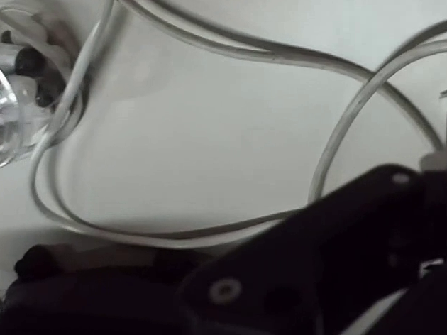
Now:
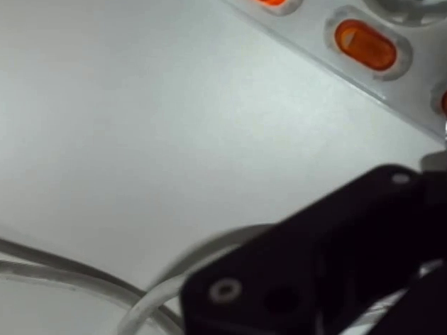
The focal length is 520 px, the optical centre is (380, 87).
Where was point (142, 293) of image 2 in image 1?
[373, 73]
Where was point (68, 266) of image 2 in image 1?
[317, 55]
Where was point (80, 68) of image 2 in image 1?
out of view
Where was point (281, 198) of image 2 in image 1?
out of view
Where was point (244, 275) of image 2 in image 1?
on the gripper
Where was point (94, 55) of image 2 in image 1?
out of view
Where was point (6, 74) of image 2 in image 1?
out of view
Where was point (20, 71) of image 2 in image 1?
out of view
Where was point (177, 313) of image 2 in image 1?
on the gripper
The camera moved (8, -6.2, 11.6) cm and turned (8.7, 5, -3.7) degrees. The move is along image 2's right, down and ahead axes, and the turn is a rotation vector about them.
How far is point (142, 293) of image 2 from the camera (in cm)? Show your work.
Match in image 1: (373, 73)
Lens distortion: small
Without the rotation = (373, 73) rotated by (-8.7, -5, 3.7) degrees = (326, 151)
Shift in x = 326 - 142 = 184 px
Pixels from centre = 326 - 380 = -54 px
Depth = (focal length * move right - pixels from centre * move ahead) / shift = (520 * 8 - (-54) * 11.6) / 184 = (4160 - (-626.4)) / 184 = 4786.4 / 184 = 26.0 cm
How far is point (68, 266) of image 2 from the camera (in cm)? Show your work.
Match in image 1: (317, 55)
Lens distortion: small
Without the rotation = (317, 55) rotated by (-8.7, -5, 3.7) degrees = (270, 129)
Shift in x = 270 - 68 = 202 px
Pixels from centre = 270 - 380 = -110 px
Depth = (focal length * move right - pixels from centre * move ahead) / shift = (520 * 8 - (-110) * 11.6) / 202 = (4160 - (-1276)) / 202 = 5436 / 202 = 26.9 cm
